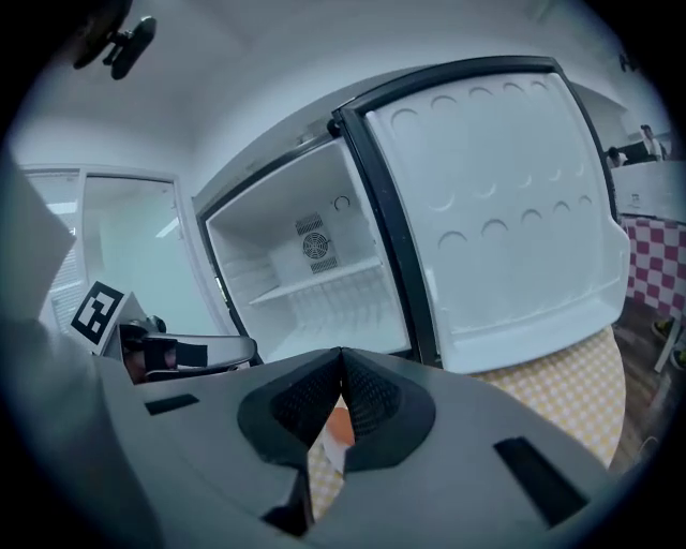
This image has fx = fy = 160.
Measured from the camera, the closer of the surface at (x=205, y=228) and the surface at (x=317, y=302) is the surface at (x=205, y=228).
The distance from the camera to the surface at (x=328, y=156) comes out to 11 inches.
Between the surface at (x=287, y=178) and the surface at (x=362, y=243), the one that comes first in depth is the surface at (x=287, y=178).
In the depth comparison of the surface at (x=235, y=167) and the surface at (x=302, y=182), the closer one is the surface at (x=302, y=182).
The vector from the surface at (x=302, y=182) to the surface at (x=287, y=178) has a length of 2 inches.
